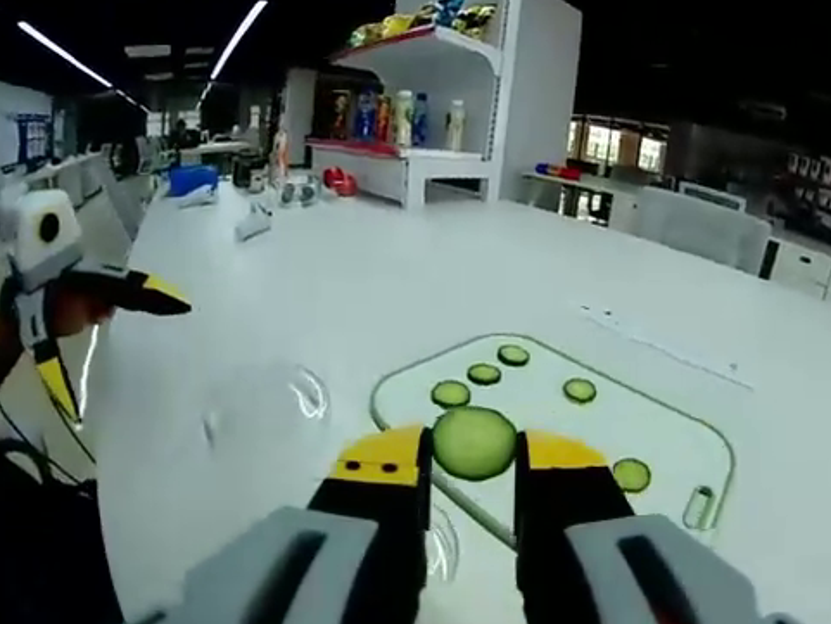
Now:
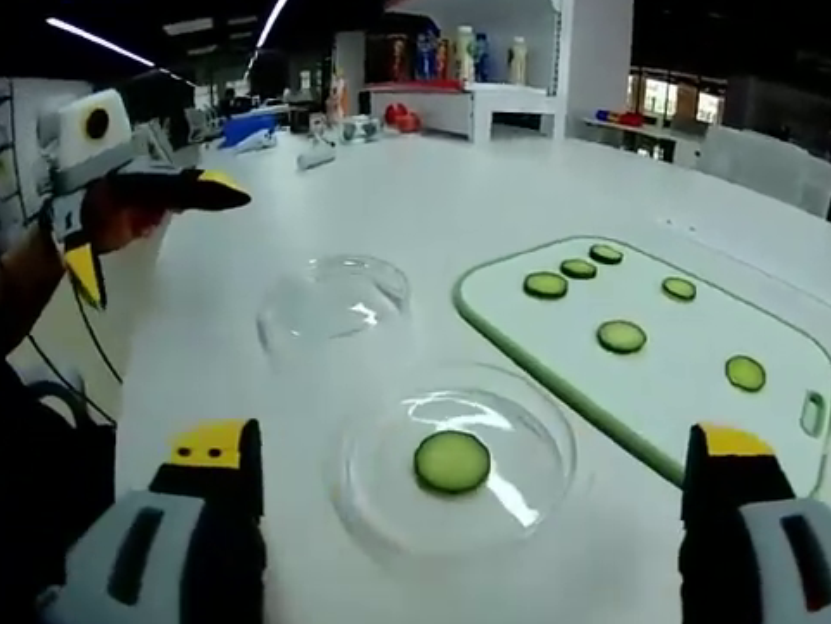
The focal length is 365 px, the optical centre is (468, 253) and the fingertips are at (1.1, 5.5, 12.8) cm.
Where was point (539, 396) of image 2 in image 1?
[436, 502]
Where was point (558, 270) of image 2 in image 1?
[465, 377]
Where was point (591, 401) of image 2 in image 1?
[478, 507]
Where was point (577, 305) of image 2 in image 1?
[478, 414]
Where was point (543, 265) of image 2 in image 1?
[451, 371]
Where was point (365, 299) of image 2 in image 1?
[290, 412]
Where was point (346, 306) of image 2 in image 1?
[274, 418]
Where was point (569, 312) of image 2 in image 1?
[469, 421]
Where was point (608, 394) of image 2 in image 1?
[494, 502]
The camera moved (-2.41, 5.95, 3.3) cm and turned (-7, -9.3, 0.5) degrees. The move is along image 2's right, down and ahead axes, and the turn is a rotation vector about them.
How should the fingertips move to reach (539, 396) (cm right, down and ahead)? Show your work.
Same point in image 1: (436, 502)
Lens distortion: too large to triangulate
Depth by eye ~ 18.3 cm
Right of the camera ~ 3.9 cm
Down from the camera ~ 7.7 cm
From the fingertips = (right, down, depth) - fingertips = (3.9, 7.7, 18.3) - (1.1, 5.5, 12.8) = (2.8, 2.2, 5.5) cm
If I closed now, would that point be between the fingertips? no
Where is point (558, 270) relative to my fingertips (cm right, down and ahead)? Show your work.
Same point in image 1: (465, 377)
Lens distortion: too large to triangulate
Depth by eye ~ 30.1 cm
Right of the camera ~ 7.7 cm
Down from the camera ~ 1.4 cm
From the fingertips = (right, down, depth) - fingertips = (7.7, 1.4, 30.1) - (1.1, 5.5, 12.8) = (6.6, -4.1, 17.3) cm
If I closed now, would that point be between the fingertips? no
